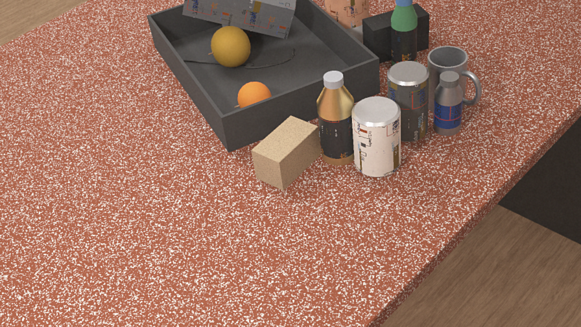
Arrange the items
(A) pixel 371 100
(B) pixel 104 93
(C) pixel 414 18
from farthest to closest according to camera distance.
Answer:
(B) pixel 104 93, (C) pixel 414 18, (A) pixel 371 100

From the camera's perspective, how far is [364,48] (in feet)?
4.26

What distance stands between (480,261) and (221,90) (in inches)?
44.62

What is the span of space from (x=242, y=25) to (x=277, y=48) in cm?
10.2

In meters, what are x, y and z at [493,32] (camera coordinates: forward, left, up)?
(1.429, -0.397, 0.256)

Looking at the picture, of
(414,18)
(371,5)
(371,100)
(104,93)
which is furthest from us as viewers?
(371,5)

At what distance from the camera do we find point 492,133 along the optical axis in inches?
47.49

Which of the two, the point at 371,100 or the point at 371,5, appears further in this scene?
the point at 371,5

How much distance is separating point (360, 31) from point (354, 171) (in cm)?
37.8

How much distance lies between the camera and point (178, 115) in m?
1.33

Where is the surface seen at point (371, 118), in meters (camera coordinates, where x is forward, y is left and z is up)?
(1.092, -0.121, 0.067)

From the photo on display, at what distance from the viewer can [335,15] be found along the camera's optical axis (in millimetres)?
1408

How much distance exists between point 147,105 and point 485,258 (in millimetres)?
1229

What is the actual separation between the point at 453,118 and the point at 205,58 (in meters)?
0.53

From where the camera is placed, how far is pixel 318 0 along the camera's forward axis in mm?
1593

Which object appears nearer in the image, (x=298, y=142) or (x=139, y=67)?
(x=298, y=142)

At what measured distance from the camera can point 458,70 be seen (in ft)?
3.92

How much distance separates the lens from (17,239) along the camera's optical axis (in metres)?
1.13

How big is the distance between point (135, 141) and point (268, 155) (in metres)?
0.29

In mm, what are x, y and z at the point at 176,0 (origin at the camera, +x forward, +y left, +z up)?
(1662, 261, 371)

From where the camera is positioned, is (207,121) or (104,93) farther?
(104,93)

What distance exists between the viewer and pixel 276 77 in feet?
4.55

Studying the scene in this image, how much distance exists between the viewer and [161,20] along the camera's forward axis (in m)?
1.48
